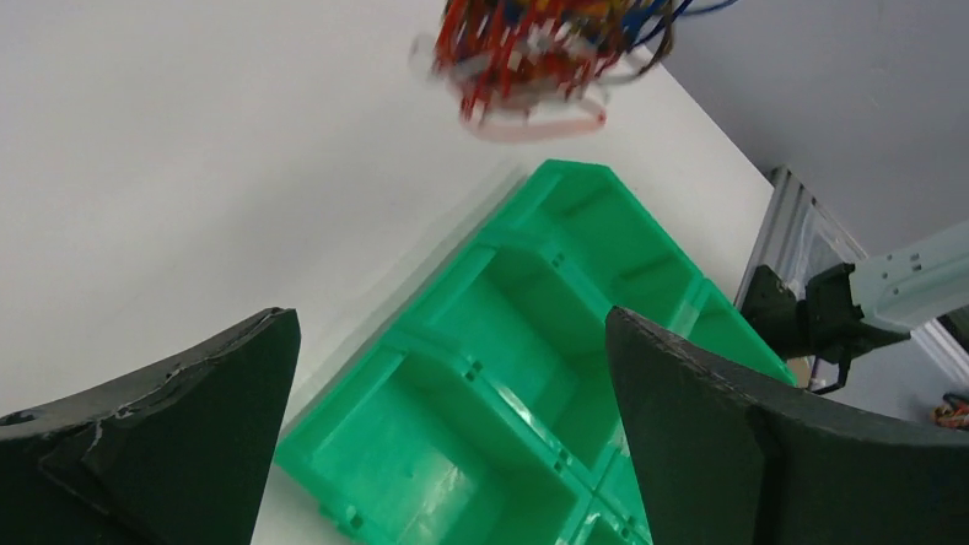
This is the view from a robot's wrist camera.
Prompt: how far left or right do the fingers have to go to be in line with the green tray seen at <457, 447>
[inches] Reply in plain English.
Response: Looks like 0.1 inches right.

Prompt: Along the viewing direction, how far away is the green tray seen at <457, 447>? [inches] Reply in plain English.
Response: The green tray seen at <457, 447> sits about 16.2 inches away.

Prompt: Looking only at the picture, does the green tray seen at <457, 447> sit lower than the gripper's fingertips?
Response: Yes.

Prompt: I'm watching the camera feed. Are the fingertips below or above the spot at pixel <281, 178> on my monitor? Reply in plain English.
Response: The fingertips appear below the spot at pixel <281, 178> in the frame.

